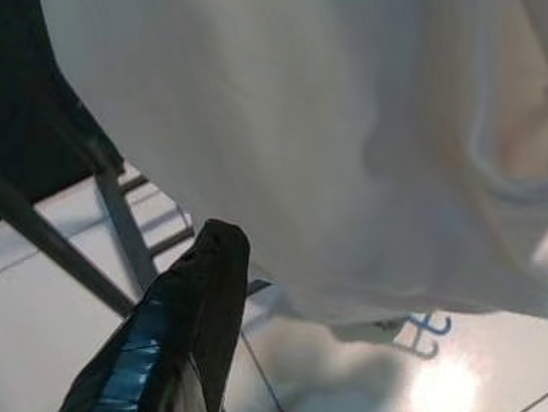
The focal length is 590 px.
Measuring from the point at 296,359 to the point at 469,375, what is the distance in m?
0.232

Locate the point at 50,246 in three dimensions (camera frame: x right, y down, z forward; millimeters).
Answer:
(-116, 21, 327)

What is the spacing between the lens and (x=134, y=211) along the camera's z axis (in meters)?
0.912

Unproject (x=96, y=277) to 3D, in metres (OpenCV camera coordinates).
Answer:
(-0.117, 0.048, 0.410)

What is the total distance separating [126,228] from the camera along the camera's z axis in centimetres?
82.1

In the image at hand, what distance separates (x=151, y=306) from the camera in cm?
7.9

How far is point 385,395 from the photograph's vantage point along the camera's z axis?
2.497 ft

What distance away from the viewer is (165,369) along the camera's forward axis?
0.227 ft

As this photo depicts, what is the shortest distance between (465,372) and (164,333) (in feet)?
2.474

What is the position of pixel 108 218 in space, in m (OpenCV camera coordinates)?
(-0.248, 0.019, 0.927)

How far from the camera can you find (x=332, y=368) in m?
0.788

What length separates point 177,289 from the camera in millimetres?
82

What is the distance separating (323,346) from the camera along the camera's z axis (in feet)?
2.628

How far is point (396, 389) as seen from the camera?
2.495 ft
